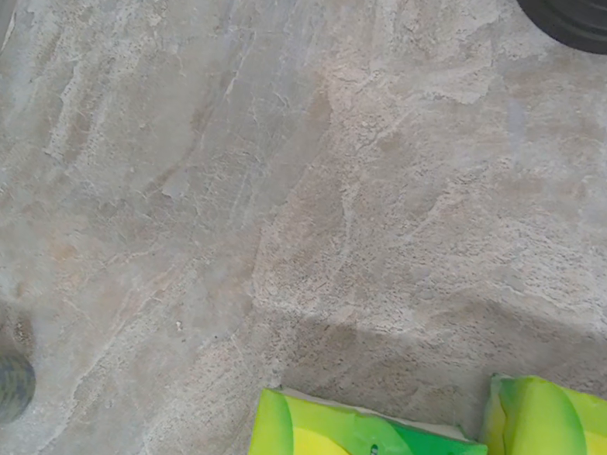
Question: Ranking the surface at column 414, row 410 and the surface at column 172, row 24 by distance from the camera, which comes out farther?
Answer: Of the surface at column 414, row 410 and the surface at column 172, row 24, the more remote from the camera is the surface at column 172, row 24.

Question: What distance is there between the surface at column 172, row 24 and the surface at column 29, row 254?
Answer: As the crow flies, the surface at column 172, row 24 to the surface at column 29, row 254 is 16.0 centimetres.

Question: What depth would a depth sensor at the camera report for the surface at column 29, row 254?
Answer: The distance from the camera to the surface at column 29, row 254 is 30.3 centimetres.

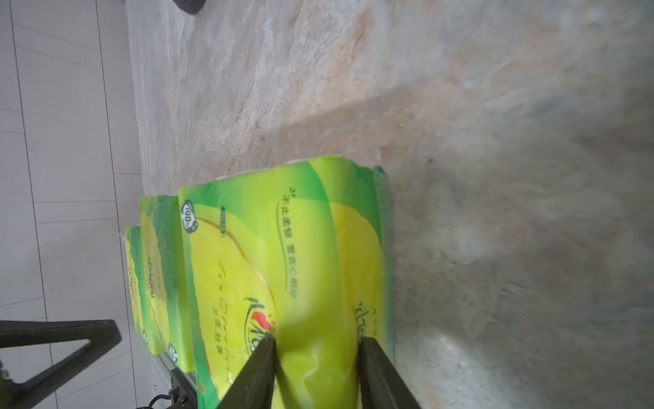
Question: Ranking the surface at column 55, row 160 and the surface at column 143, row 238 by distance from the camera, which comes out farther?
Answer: Of the surface at column 55, row 160 and the surface at column 143, row 238, the more remote from the camera is the surface at column 55, row 160.

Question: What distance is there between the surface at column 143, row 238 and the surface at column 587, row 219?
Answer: As the crow flies, the surface at column 143, row 238 to the surface at column 587, row 219 is 29.6 centimetres.

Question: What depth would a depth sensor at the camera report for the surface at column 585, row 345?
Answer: The distance from the camera to the surface at column 585, row 345 is 7.5 centimetres.

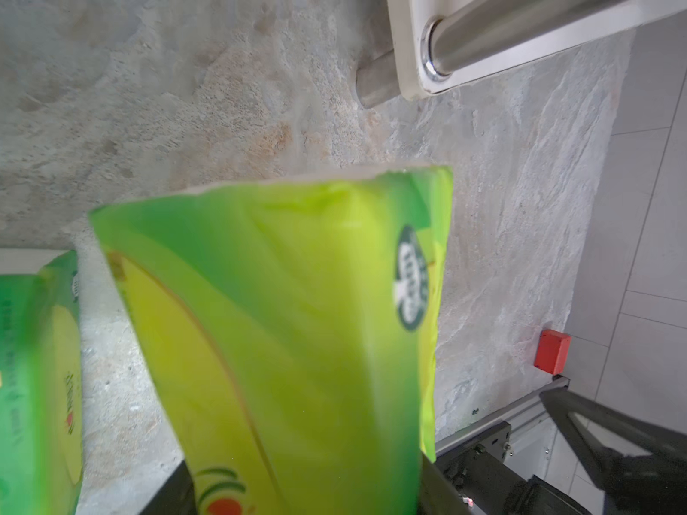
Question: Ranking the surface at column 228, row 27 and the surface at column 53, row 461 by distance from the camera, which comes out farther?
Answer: Of the surface at column 228, row 27 and the surface at column 53, row 461, the more remote from the camera is the surface at column 228, row 27.

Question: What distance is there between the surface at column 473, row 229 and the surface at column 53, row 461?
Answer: As the crow flies, the surface at column 473, row 229 to the surface at column 53, row 461 is 37.1 centimetres.

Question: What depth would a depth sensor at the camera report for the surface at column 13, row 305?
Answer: The distance from the camera to the surface at column 13, row 305 is 8.6 centimetres.

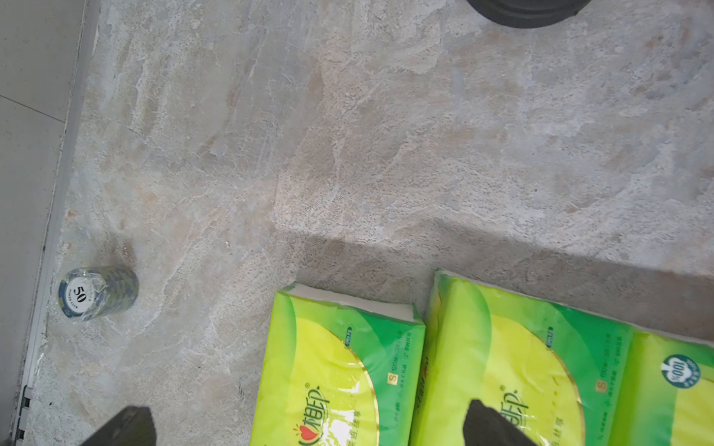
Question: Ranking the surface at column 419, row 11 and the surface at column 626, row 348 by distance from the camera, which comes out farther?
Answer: Of the surface at column 419, row 11 and the surface at column 626, row 348, the more remote from the camera is the surface at column 419, row 11.

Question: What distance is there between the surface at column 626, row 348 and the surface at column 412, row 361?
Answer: As the crow flies, the surface at column 626, row 348 to the surface at column 412, row 361 is 11.3 centimetres.

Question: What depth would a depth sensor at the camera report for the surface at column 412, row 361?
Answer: The distance from the camera to the surface at column 412, row 361 is 20.2 centimetres.

